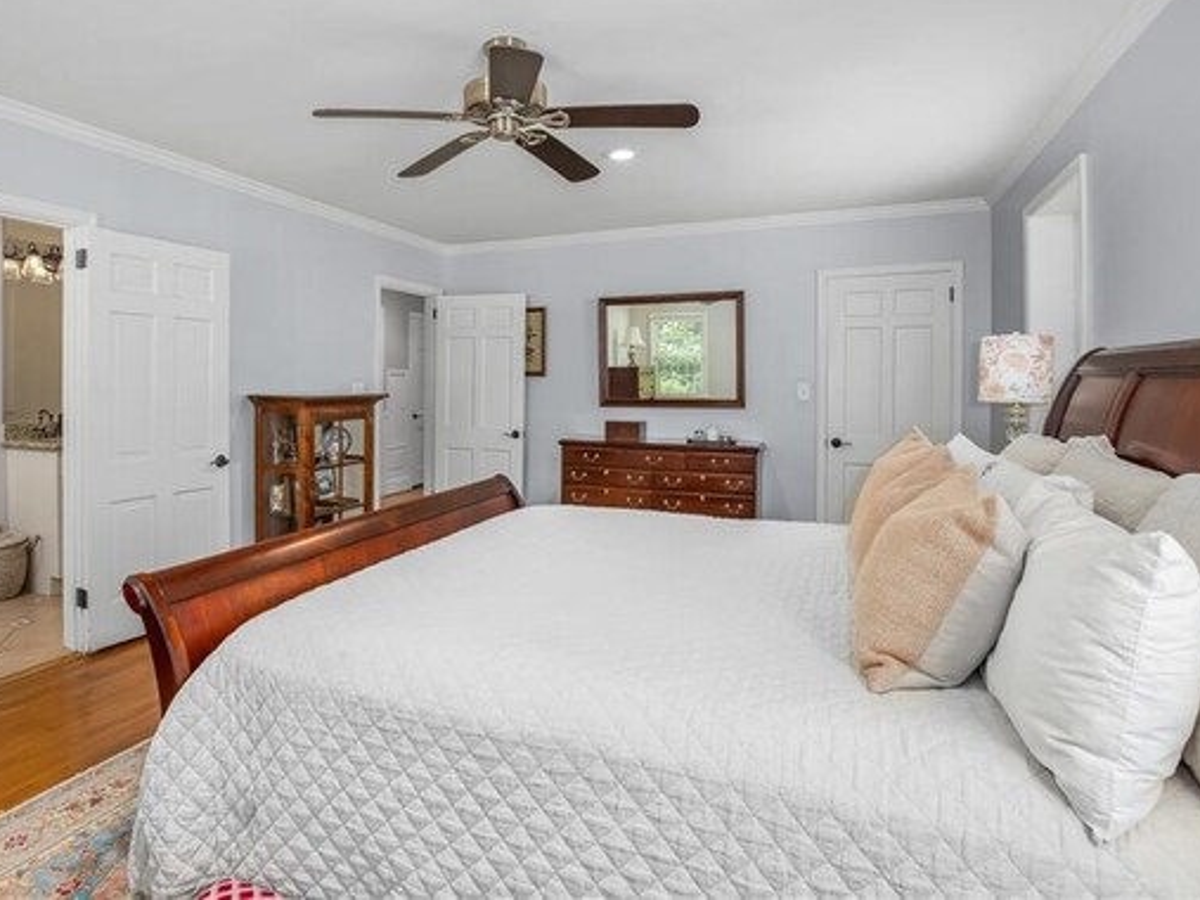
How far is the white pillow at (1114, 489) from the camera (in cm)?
161.1
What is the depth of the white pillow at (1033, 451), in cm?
213.7
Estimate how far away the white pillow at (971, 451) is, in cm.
236.3
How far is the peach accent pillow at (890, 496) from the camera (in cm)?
200.6
